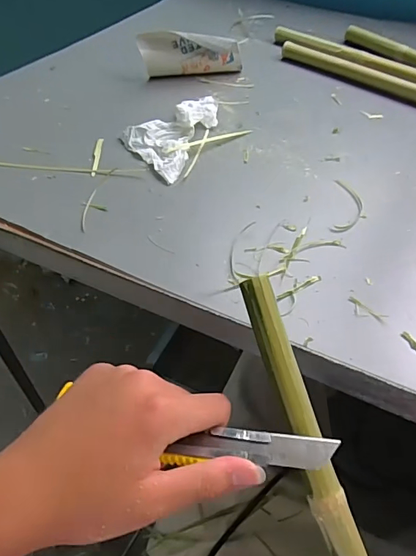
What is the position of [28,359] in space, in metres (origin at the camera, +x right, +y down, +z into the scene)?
(-0.495, 0.225, 1.211)

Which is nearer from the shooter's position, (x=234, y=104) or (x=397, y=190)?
(x=397, y=190)

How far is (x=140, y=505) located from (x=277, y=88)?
1.522 feet

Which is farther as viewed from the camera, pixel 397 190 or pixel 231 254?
pixel 397 190

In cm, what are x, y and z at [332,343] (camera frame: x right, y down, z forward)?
(8.1, 4.3, 28.5)

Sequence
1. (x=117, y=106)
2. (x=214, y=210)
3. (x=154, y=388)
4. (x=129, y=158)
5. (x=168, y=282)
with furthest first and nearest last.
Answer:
1. (x=117, y=106)
2. (x=129, y=158)
3. (x=214, y=210)
4. (x=168, y=282)
5. (x=154, y=388)

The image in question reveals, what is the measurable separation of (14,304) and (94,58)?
921 millimetres

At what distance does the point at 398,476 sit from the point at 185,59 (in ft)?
1.905

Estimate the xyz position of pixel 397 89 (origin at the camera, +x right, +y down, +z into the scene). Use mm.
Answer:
(222, -220, 515)

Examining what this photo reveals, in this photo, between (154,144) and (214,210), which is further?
(154,144)

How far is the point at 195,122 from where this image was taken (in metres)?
0.441

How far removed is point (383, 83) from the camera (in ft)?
1.712

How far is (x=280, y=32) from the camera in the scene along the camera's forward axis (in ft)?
1.963

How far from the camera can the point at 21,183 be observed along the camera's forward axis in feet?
1.239

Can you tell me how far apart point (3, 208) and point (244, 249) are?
0.200 meters

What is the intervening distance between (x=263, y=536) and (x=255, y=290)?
0.895ft

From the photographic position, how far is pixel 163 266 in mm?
323

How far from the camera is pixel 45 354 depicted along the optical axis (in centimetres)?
118.3

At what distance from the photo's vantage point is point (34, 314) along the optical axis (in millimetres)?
1249

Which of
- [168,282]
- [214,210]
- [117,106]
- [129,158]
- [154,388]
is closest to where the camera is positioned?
[154,388]

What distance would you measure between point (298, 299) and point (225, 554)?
25.0 cm

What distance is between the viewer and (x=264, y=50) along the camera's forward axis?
23.18 inches

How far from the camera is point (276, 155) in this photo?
430 millimetres
